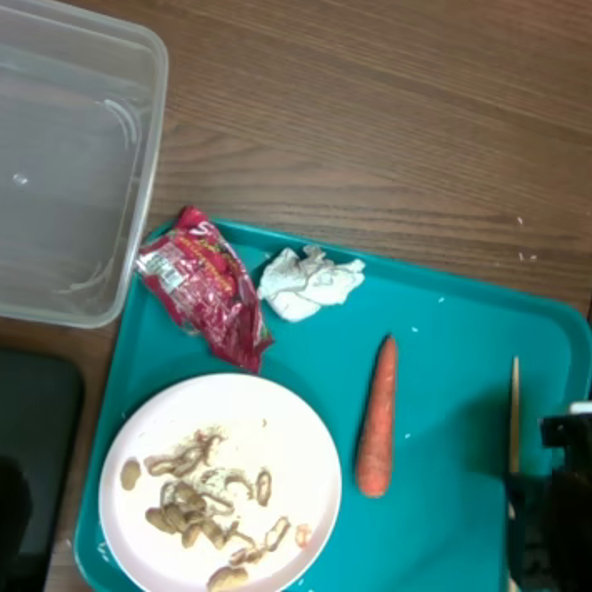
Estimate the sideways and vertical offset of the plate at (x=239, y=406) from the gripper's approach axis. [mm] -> left by 37, down by 196
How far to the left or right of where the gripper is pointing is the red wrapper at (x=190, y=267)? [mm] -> left by 72
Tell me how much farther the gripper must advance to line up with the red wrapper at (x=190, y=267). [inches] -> 11.9
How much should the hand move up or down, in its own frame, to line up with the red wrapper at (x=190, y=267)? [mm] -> down by 90
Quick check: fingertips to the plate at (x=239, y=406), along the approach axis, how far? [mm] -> 274
